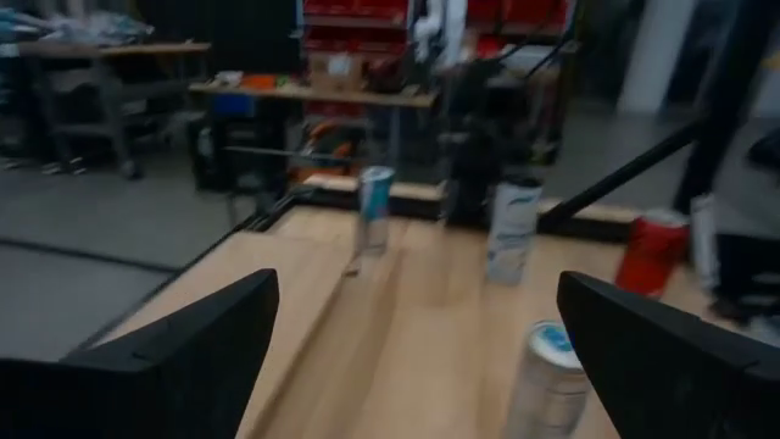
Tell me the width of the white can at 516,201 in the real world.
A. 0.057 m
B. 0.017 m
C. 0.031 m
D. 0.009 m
A
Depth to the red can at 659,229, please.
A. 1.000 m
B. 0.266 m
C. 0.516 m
C
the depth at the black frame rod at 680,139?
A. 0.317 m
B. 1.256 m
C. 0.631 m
C
